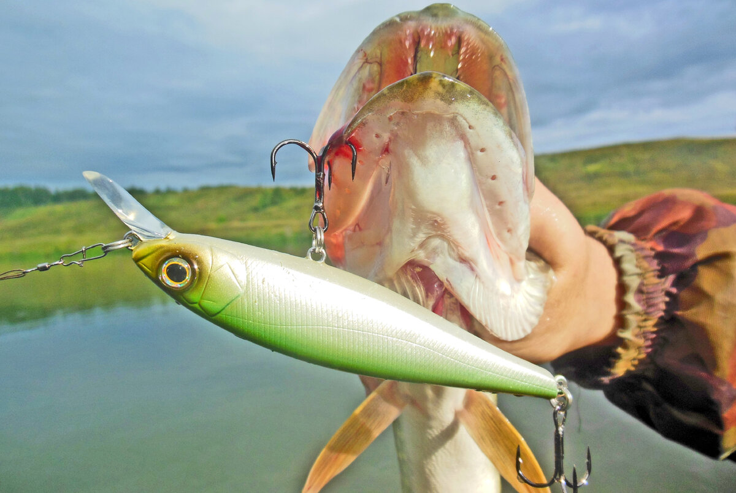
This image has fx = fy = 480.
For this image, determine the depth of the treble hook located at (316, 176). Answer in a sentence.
The treble hook located at (316, 176) lies at roughly 126 mm from the camera.
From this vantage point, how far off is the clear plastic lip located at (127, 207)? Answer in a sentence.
Along the camera's viewing axis, the clear plastic lip located at (127, 207) is 119 mm out.
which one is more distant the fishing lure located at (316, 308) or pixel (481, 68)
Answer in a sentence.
Depth comparison of the fishing lure located at (316, 308) and pixel (481, 68): the farther is pixel (481, 68).
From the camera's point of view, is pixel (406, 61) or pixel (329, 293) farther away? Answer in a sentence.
In terms of distance to the camera, between pixel (329, 293) and pixel (406, 61) the larger belongs to pixel (406, 61).
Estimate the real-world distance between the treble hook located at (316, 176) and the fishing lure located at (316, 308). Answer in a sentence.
The distance separating the treble hook located at (316, 176) and the fishing lure located at (316, 308) is roughly 35 mm.
